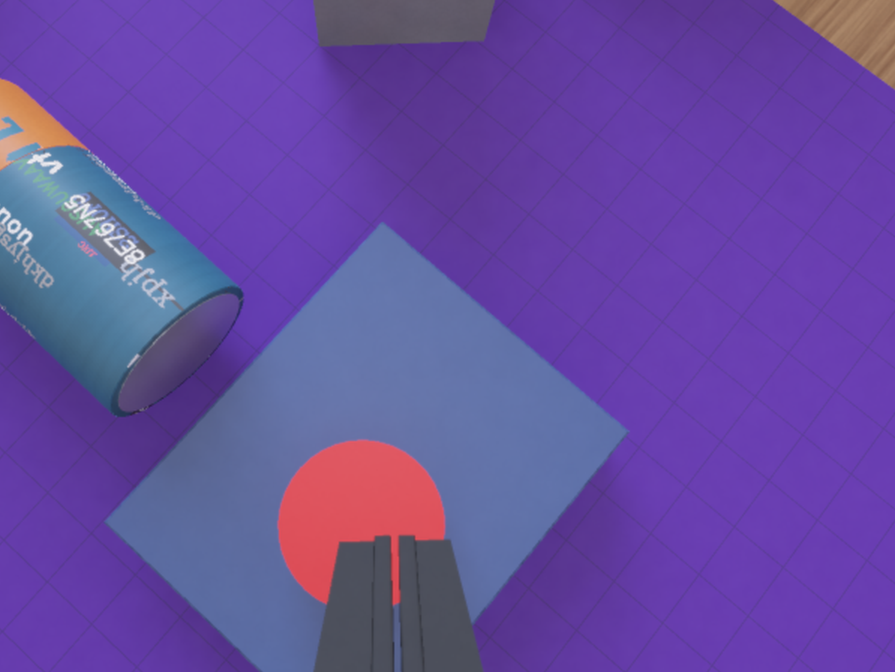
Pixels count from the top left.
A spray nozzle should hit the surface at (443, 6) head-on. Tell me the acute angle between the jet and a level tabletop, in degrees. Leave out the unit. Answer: 0
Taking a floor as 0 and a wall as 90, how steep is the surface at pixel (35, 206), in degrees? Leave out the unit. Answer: 8
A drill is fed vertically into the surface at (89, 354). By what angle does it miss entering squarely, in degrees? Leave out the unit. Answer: 37
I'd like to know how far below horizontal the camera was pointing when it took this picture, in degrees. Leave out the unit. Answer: 78
